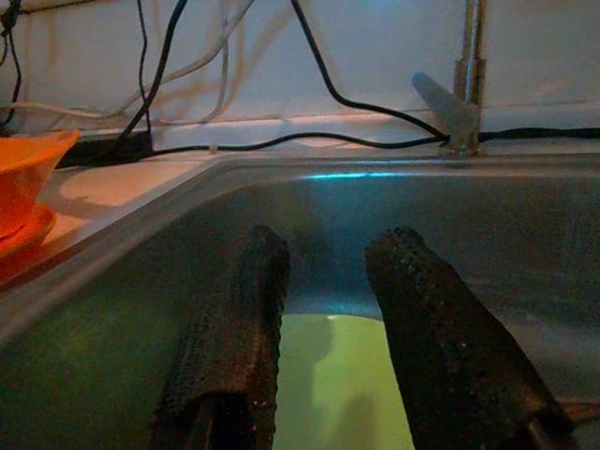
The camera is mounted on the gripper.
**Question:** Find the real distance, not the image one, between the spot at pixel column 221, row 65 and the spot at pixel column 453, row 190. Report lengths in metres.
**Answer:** 0.296 metres

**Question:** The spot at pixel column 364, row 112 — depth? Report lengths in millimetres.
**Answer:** 421 millimetres

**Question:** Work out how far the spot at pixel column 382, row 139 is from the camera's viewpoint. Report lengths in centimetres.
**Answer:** 41.8 centimetres

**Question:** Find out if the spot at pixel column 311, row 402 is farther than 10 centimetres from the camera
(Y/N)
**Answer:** Y

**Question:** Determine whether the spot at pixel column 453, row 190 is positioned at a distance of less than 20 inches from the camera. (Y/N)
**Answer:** Y

